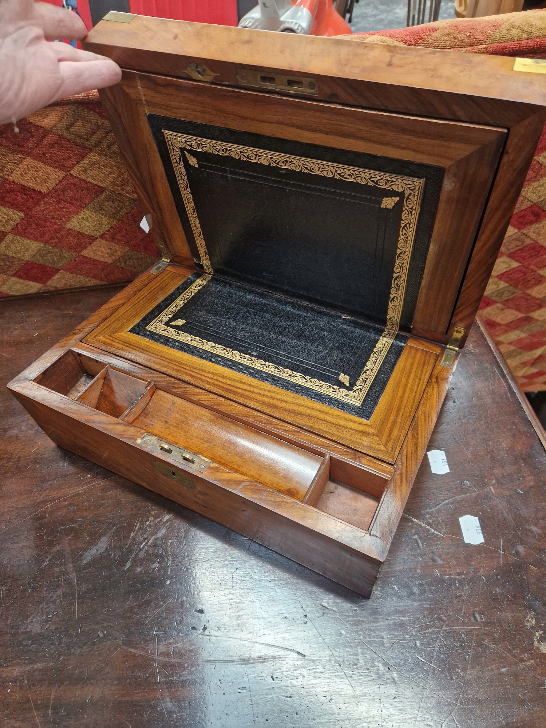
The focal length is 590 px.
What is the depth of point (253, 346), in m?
0.599
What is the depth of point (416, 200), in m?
0.479
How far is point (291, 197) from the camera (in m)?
0.542
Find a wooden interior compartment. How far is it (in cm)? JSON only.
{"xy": [229, 444], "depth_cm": 54.3}
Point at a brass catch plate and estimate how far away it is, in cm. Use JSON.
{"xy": [277, 81], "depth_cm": 45.8}
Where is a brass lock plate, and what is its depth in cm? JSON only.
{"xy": [174, 452], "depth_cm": 49.5}
